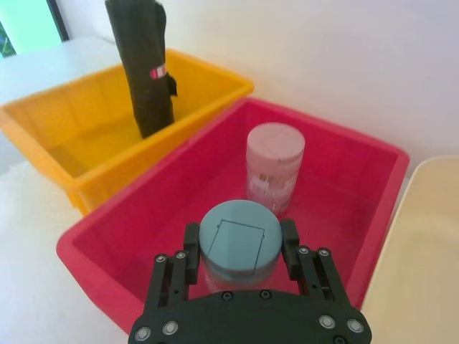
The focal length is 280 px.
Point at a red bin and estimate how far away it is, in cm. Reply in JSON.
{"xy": [344, 216], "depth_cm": 27.9}
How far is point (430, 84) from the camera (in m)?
0.27
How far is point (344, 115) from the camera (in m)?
0.35
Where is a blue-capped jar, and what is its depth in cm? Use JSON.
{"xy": [238, 240], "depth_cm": 16.8}
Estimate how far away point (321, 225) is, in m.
0.27
